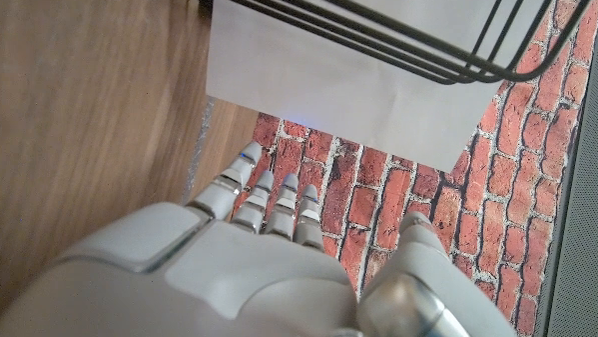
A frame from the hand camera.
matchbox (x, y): Not in frame
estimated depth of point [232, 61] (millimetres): 169
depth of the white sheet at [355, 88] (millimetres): 172
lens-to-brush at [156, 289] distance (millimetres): No brush visible
